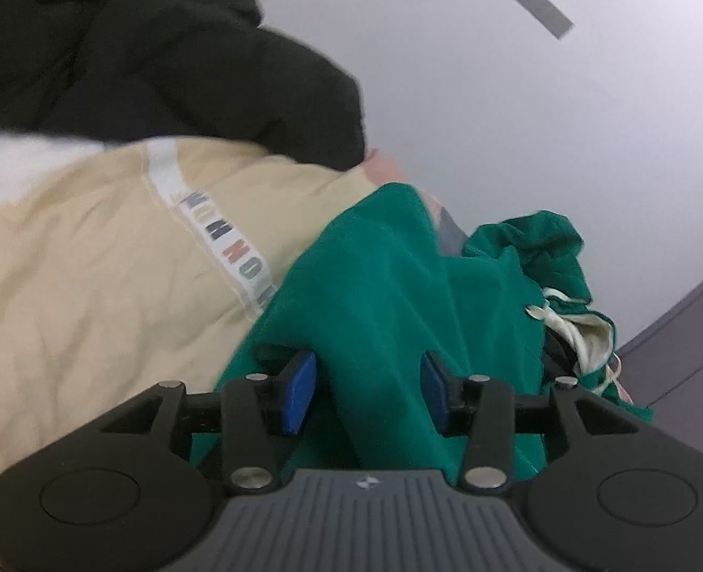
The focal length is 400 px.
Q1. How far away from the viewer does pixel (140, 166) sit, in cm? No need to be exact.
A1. 23 cm

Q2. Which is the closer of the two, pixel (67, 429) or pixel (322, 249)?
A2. pixel (67, 429)

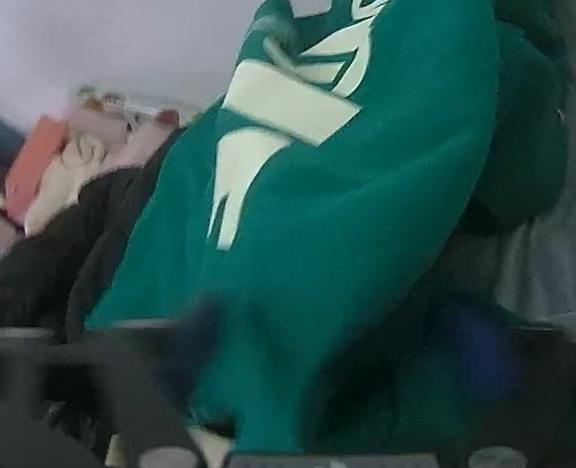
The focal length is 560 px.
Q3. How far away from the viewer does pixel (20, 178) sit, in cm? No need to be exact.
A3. 192 cm

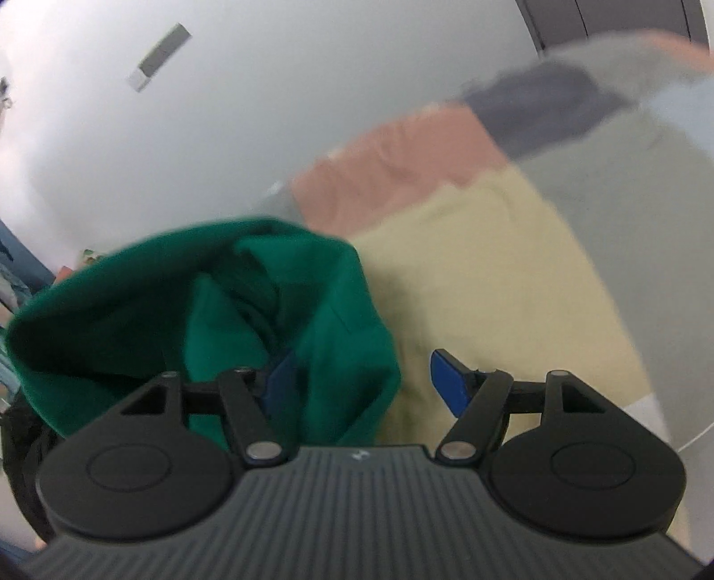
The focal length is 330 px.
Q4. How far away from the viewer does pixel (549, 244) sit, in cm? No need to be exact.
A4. 20 cm

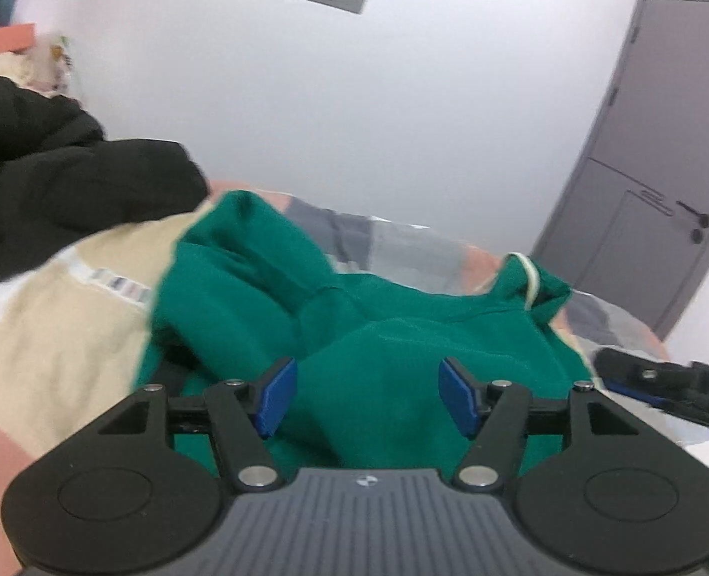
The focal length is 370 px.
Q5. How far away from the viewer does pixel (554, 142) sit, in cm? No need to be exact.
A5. 151 cm

